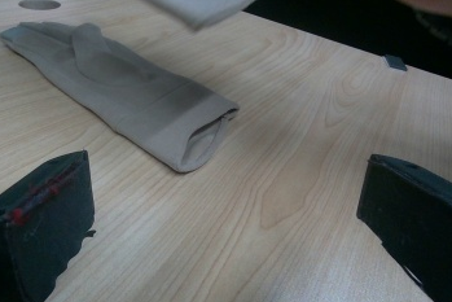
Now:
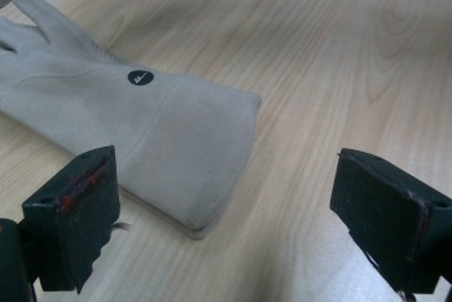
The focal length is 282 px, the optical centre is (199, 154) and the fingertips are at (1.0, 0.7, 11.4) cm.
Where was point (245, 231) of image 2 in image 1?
[218, 179]
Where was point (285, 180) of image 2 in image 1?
[255, 156]
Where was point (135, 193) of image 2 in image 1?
[129, 138]
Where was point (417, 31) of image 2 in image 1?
[365, 97]
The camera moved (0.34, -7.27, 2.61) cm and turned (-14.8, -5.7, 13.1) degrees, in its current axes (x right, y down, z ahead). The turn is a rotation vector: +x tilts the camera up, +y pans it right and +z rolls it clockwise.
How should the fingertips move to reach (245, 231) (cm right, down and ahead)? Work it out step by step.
Same point in image 1: (218, 179)
Lens distortion: small
Corrected for the turn = (218, 179) rotated by (14.8, 5.7, -13.1) degrees = (244, 98)
Disparity in y = 98 - 231 = -133 px
Pixels from centre = 98 - 154 = -56 px
Depth = (focal length × move down - pixels from centre × move ahead) / disparity = (282 × (-7.27) - (-56) × 2.61) / (-133) = (-2050.14 - (-146.16)) / (-133) = -1903.98 / (-133) = 14.3 cm
Right of the camera = (x - centre x) × depth / focal length = (245 - 199) × 14.3 / 282 = 2.3 cm
Down from the camera = (y - centre y) × depth / focal length = (231 - 154) × 14.3 / 282 = 3.9 cm
From the fingertips = (right, down, depth) - fingertips = (2.3, 3.9, 14.3) - (1.0, 0.7, 11.4) = (1.3, 3.2, 2.9) cm
Between the fingers? no
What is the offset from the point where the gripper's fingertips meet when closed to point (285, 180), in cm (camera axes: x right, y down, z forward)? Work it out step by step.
Same point in image 1: (255, 156)
Lens distortion: small
Corrected for the turn = (255, 156) rotated by (14.8, 5.7, -13.1) degrees = (278, 64)
Disparity in y = 64 - 180 = -116 px
Pixels from centre = 64 - 154 = -90 px
Depth = (focal length × move down - pixels from centre × move ahead) / disparity = (282 × (-7.27) - (-90) × 2.61) / (-116) = (-2050.14 - (-234.9)) / (-116) = -1815.24 / (-116) = 15.6 cm
Right of the camera = (x - centre x) × depth / focal length = (285 - 199) × 15.6 / 282 = 4.8 cm
Down from the camera = (y - centre y) × depth / focal length = (180 - 154) × 15.6 / 282 = 1.4 cm
From the fingertips = (right, down, depth) - fingertips = (4.8, 1.4, 15.6) - (1.0, 0.7, 11.4) = (3.8, 0.7, 4.2) cm
Between the fingers? no
